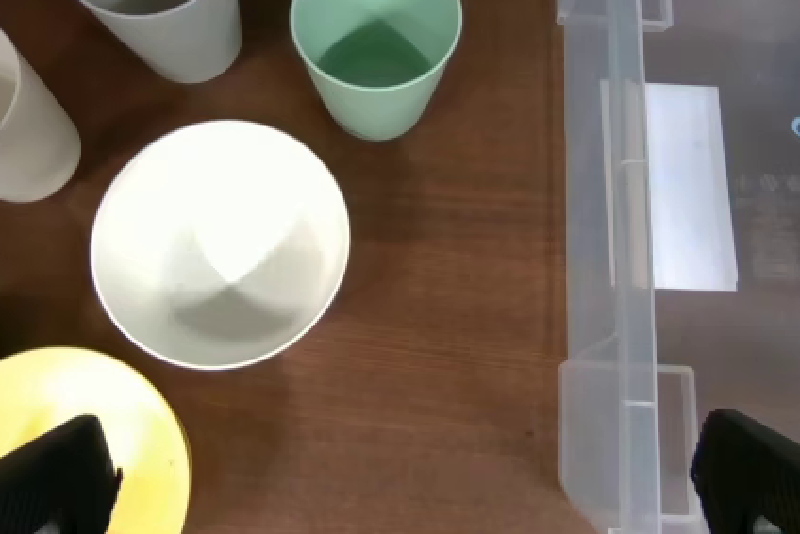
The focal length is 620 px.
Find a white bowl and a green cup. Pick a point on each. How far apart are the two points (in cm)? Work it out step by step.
White bowl: at (223, 227), depth ~ 33.1 cm
Green cup: at (378, 14), depth ~ 33.2 cm
Offset across the image ~ 14.3 cm
Depth offset = 33.2 - 33.1 = 0.1 cm
Total distance = sqrt(offset across the image**2 + depth offset**2) = sqrt(14.3**2 + 0.1**2) = 14.3 cm
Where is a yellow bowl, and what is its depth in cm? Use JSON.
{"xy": [51, 385], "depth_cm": 28.7}
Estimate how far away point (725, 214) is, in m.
0.35
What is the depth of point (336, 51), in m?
0.34
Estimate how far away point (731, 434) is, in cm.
8.7
